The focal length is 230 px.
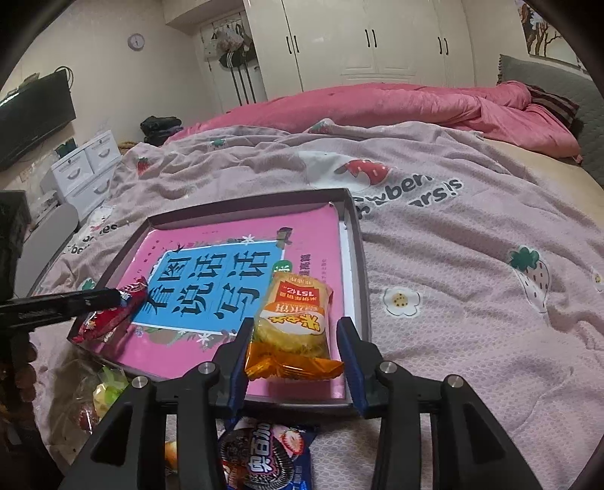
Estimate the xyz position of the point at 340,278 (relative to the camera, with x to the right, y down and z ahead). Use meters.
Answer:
(0.035, 0.013, 0.194)

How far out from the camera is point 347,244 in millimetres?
217

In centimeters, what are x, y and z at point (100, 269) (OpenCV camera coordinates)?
(-32.7, 0.9, 27.7)

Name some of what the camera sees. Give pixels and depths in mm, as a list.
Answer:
- shallow dark tray (359, 241): 185 mm
- blue cookie packet (264, 455): 85 mm
- orange cake packet (292, 323): 111 mm
- red stick (110, 316): 171 mm
- strawberry-print bedspread (471, 264): 167 mm

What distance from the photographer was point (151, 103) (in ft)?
5.076

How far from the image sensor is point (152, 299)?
21.5 cm

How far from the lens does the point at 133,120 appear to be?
1.402 metres

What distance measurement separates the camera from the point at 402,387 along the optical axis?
6.4cm

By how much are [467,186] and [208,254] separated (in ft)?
1.103

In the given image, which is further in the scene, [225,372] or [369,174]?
[369,174]

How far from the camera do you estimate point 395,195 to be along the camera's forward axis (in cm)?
26.0

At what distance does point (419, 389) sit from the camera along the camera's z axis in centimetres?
6.6

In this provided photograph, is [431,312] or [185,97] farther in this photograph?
[185,97]

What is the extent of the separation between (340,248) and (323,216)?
5.5 centimetres

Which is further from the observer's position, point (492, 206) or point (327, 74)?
point (327, 74)

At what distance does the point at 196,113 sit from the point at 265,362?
3.230 meters

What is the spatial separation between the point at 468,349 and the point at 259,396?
0.476ft

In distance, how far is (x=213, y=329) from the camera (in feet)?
0.585
